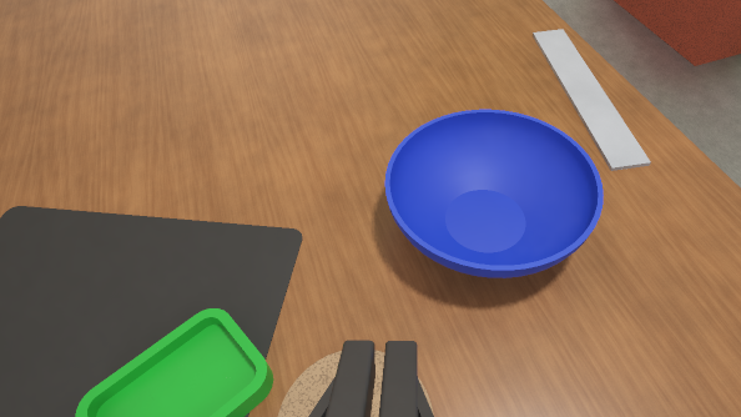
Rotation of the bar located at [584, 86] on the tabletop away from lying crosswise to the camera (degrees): 83 deg
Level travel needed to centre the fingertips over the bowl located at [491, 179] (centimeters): 16.5 centimeters
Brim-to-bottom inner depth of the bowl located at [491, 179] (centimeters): 4.2 centimeters
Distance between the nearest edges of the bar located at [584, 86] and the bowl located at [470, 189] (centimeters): 5.4 centimeters
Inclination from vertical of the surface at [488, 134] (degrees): 32 deg
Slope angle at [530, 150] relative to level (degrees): 52 deg
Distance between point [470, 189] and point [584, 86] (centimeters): 16.0 centimeters
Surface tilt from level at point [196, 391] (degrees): 0 deg
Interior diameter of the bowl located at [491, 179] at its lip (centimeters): 13.0 centimeters
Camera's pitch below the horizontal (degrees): 50 deg
